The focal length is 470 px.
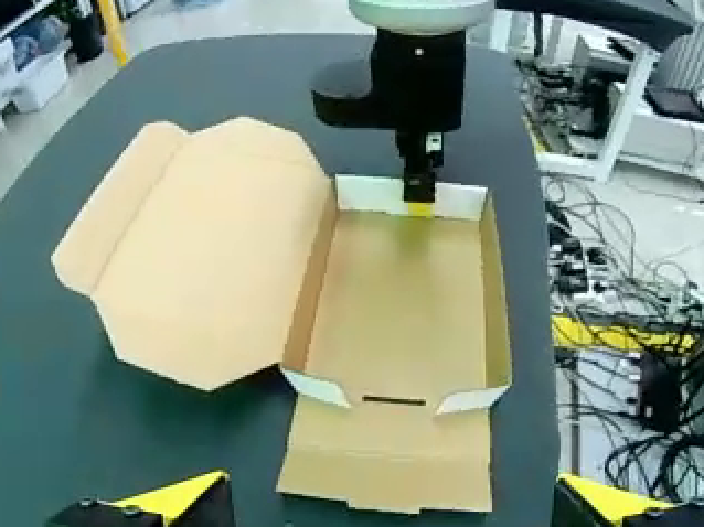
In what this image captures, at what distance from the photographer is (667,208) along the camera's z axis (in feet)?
5.079

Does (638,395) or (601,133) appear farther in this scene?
(601,133)

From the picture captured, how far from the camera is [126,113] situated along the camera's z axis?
24.22 inches

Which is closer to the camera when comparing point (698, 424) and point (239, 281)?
point (239, 281)

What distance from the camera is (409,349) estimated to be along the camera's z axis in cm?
34.3

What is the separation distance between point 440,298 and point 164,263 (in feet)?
0.703

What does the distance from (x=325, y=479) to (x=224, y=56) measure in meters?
0.684

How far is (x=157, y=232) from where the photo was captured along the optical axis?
321 millimetres

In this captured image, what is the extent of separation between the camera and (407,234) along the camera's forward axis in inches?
16.48

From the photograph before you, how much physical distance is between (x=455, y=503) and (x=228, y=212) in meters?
0.266

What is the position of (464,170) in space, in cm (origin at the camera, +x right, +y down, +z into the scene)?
(11.8, -10.0, 48.0)

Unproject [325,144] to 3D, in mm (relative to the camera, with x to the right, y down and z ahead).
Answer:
(-31, -135, 517)

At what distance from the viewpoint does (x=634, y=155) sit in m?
1.590

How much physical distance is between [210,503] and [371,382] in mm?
237

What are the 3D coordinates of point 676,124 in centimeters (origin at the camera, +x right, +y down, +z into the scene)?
(122.7, -58.1, 143.1)

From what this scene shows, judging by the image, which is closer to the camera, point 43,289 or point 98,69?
point 43,289

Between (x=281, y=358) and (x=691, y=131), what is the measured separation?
6.148 feet

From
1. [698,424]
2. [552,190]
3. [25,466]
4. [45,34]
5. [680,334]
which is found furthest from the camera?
[45,34]

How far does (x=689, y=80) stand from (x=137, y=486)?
7.129 feet

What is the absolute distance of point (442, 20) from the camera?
24.9 cm

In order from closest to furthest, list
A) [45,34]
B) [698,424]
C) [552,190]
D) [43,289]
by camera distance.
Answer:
[43,289] < [698,424] < [552,190] < [45,34]

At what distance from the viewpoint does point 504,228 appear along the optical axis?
1.391 feet

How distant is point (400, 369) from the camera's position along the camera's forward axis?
33.2 cm
